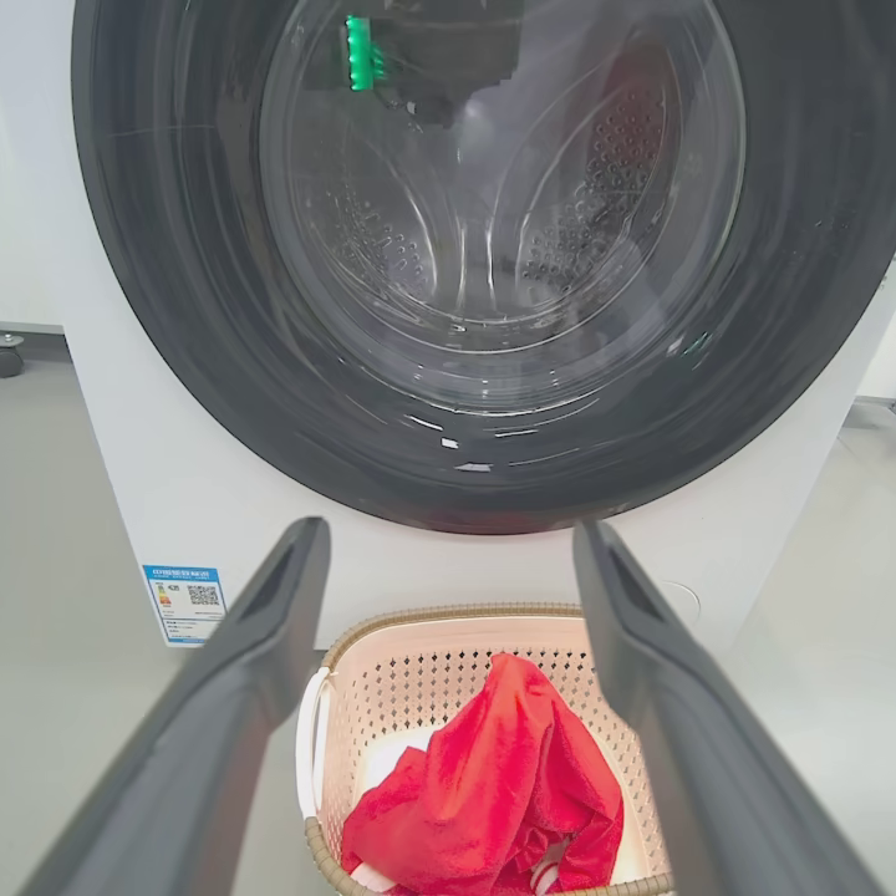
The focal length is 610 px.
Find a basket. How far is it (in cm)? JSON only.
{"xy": [405, 670], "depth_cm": 50.6}
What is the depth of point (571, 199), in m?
0.413
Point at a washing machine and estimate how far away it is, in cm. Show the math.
Position in the image: (471, 240)
Edges: (65, 329), (881, 329)
Apparent size = 881 - 65 = 816 px
True size ≈ 56.6 cm
Depth = focal length · true size / apparent size = 610 · 56.6 / 816 = 42.3 cm
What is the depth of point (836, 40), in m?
0.302
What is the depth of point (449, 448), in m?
0.438
